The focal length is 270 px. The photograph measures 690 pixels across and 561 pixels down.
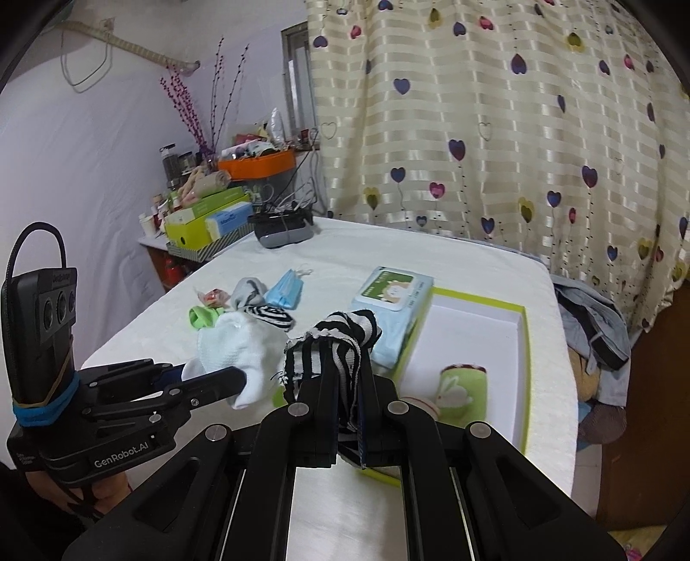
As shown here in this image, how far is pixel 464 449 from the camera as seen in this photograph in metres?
0.06

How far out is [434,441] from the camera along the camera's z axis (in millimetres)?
63

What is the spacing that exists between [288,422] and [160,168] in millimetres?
1382

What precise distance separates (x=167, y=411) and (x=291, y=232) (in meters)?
0.56

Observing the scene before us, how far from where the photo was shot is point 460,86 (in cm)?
49.2

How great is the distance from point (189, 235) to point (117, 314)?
2.522 feet

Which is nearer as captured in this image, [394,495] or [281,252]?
[394,495]

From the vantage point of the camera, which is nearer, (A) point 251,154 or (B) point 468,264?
(B) point 468,264

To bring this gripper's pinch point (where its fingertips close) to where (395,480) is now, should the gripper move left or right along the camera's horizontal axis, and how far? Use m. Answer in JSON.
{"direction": "right", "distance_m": 0.044}

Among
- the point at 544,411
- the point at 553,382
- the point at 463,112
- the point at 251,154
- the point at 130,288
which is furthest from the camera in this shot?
the point at 130,288

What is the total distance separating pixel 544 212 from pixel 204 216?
38.47 inches

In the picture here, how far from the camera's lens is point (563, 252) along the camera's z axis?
0.61 metres

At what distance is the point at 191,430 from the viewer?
250mm

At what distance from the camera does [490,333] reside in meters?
0.34

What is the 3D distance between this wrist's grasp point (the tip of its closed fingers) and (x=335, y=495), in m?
0.17

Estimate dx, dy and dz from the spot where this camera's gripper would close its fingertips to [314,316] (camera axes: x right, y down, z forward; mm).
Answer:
(-46, 6, 282)

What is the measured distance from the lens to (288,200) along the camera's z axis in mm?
1004

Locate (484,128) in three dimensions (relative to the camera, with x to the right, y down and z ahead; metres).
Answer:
(0.357, -0.409, 0.513)

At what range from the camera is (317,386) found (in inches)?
3.56

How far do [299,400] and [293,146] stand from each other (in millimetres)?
1000

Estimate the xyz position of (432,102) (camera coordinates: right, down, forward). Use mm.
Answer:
(251, -527, 581)

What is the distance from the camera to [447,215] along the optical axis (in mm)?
753

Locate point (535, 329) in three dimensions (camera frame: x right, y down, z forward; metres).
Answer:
(0.298, 0.061, 0.331)

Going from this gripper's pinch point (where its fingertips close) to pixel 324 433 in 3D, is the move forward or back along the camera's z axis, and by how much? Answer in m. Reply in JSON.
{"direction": "back", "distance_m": 0.058}

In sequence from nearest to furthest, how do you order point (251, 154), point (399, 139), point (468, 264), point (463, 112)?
point (468, 264), point (463, 112), point (399, 139), point (251, 154)
